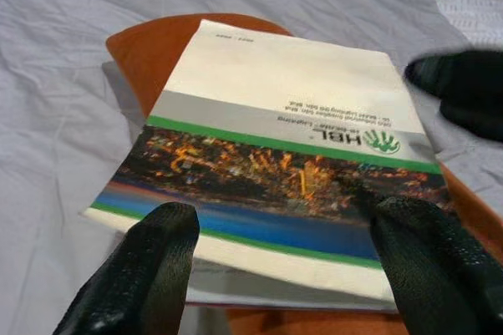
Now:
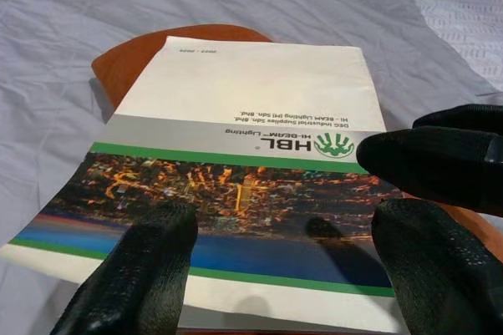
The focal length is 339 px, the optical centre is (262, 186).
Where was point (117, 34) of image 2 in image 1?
[126, 17]
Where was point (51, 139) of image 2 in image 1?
[68, 127]
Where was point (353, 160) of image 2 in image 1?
[401, 157]
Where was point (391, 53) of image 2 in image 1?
[405, 40]
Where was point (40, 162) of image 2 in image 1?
[58, 152]
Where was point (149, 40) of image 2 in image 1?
[167, 24]
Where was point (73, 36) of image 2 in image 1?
[82, 18]
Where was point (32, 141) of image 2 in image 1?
[48, 130]
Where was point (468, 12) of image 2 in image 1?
out of view
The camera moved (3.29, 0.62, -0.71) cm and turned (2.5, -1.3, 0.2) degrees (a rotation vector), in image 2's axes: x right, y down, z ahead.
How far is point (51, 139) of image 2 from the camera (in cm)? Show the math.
Match in image 1: (68, 127)
Lens distortion: small
Corrected for the turn = (68, 127) rotated by (-2.5, 1.3, -0.2) degrees = (79, 143)
Shift in x = 79 - 51 = 28 px
Pixels from centre = 79 - 262 = -183 px
Depth = (focal length × move right - pixels from centre × move ahead) / shift = (339 × 3.29 - (-183) × (-0.71)) / 28 = (1115.31 - 129.93) / 28 = 985.38 / 28 = 35.2 cm
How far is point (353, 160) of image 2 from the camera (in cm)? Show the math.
Match in image 1: (401, 157)
Lens distortion: small
Corrected for the turn = (401, 157) rotated by (-2.5, 1.3, -0.2) degrees = (410, 171)
Shift in x = 410 - 353 = 57 px
Pixels from centre = 410 - 262 = 148 px
Depth = (focal length × move right - pixels from centre × move ahead) / shift = (339 × 3.29 - 148 × (-0.71)) / 57 = (1115.31 - (-105.08)) / 57 = 1220.39 / 57 = 21.4 cm
